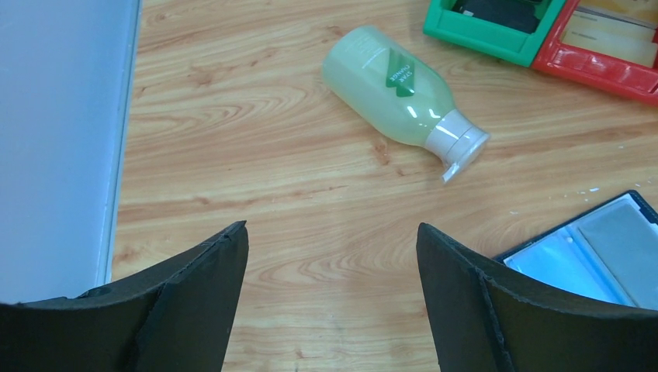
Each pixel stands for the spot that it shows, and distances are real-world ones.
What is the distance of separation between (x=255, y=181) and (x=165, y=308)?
316 millimetres

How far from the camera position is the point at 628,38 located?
1.161 feet

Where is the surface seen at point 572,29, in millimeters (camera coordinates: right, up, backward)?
(263, 178, -367)

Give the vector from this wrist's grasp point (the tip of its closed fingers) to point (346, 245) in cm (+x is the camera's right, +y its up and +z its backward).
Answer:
(1.3, -4.0, -19.6)

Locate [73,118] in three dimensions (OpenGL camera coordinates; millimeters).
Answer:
(-328, 88, -415)

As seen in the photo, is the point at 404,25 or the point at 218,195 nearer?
the point at 218,195

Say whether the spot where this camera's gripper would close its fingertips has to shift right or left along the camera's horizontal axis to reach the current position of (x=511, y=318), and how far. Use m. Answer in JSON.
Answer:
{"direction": "right", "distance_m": 0.038}

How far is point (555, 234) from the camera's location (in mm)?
308

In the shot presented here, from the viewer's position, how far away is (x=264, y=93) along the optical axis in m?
0.420

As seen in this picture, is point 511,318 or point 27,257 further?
point 27,257

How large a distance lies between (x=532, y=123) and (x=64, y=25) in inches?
22.73

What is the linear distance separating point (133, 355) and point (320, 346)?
0.283m

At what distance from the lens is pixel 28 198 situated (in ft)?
1.159

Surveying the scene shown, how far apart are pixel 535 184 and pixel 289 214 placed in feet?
0.834

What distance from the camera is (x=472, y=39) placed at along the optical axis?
356 millimetres

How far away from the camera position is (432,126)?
31.4 cm

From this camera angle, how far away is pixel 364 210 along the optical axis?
1.160 ft

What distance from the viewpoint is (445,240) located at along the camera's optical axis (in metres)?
0.118

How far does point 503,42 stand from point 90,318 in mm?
398

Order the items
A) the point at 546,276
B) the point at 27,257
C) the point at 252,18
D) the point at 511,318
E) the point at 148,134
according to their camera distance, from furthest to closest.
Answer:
the point at 252,18
the point at 148,134
the point at 27,257
the point at 546,276
the point at 511,318

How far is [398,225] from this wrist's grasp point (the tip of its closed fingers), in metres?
0.205

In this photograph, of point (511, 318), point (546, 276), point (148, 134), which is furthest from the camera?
point (148, 134)

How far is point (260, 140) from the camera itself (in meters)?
0.400

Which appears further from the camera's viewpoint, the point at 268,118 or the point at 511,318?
the point at 268,118

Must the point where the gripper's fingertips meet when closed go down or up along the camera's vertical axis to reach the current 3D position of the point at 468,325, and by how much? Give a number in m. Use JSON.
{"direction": "down", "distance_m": 0.020}

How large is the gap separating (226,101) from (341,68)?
168mm

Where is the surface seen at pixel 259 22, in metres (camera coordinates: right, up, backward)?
(-0.104, 0.230, -0.458)
